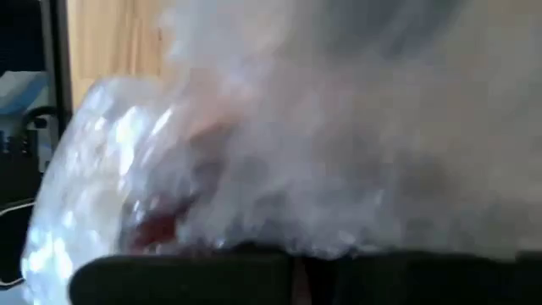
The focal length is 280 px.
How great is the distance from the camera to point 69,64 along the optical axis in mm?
183

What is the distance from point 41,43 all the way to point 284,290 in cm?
23.4

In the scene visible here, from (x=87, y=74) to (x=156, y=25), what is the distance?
58 mm

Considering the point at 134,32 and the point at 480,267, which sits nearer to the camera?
the point at 480,267

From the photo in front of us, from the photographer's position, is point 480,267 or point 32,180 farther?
point 32,180

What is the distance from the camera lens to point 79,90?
184mm

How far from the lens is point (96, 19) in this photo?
0.177 meters

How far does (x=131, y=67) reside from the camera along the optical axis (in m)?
0.177

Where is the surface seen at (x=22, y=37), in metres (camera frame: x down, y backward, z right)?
(-0.078, -0.184, -0.167)

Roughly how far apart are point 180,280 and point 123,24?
190mm

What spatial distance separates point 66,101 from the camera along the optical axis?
186 mm

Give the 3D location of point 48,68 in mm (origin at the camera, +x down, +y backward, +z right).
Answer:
(-58, -185, -151)

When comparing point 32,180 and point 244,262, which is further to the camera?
point 32,180

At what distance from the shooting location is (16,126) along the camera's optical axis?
16.6cm

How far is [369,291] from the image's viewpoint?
4.5 cm

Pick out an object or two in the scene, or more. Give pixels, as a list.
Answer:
- bubble wrap (279, 229)
- red mug (161, 222)

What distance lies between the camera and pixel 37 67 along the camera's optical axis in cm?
18.6

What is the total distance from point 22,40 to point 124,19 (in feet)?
0.249
